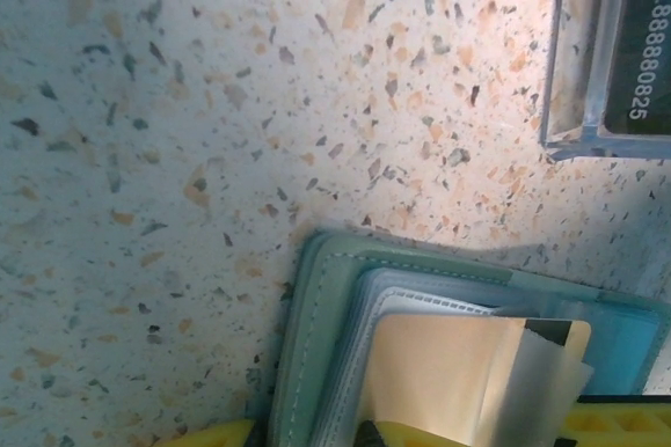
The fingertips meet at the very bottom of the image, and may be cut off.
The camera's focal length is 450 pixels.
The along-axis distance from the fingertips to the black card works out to 3.0cm.
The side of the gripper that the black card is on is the right.
